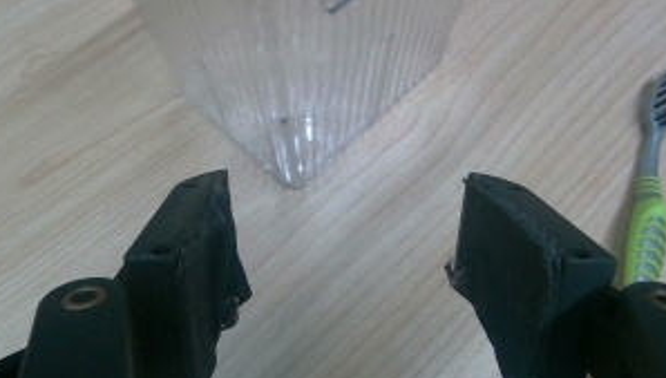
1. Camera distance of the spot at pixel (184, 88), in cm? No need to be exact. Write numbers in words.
twenty-one centimetres
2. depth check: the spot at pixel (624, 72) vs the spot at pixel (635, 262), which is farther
the spot at pixel (624, 72)
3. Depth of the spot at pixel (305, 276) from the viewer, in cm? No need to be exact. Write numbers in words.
eighteen centimetres
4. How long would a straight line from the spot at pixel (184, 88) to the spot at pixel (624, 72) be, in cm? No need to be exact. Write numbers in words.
twenty centimetres
